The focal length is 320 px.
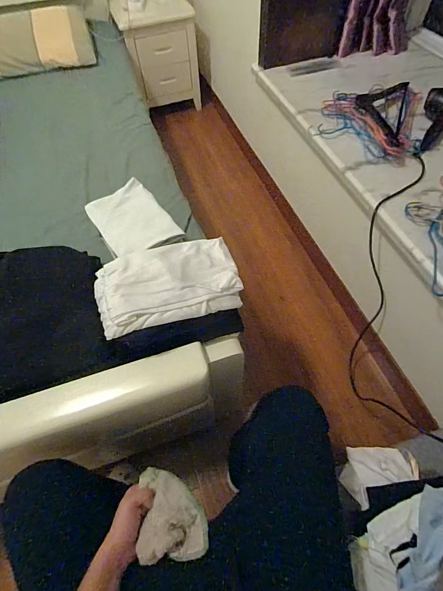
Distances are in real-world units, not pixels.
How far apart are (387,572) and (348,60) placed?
5.475 ft

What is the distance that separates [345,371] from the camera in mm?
1060

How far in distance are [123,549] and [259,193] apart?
1532mm

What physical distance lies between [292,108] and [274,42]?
0.385 m

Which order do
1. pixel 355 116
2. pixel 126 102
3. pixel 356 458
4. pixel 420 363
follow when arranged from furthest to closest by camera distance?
pixel 126 102
pixel 355 116
pixel 420 363
pixel 356 458

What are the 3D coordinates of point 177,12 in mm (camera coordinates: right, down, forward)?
(-242, -1562, 1790)

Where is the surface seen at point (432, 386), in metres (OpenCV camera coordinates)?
(0.578, 0.250, 0.888)

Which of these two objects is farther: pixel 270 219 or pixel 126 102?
pixel 270 219

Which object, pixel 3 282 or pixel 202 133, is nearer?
pixel 3 282

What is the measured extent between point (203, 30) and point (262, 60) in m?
0.880

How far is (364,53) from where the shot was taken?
1.369 meters

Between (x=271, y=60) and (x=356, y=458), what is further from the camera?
(x=271, y=60)

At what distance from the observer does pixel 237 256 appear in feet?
4.549

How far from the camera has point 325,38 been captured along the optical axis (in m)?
1.322

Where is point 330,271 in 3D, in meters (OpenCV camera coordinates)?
(0.438, -0.095, 1.305)

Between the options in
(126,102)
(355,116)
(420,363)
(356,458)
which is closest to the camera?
(356,458)

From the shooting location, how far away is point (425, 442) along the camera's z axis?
70.8cm

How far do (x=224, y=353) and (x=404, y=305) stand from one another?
57.3 cm

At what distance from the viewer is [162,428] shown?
2.582ft

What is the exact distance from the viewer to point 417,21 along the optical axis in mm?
1392

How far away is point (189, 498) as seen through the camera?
0.502 meters

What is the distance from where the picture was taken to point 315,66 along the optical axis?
1.343m

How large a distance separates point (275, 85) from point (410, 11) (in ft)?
2.278
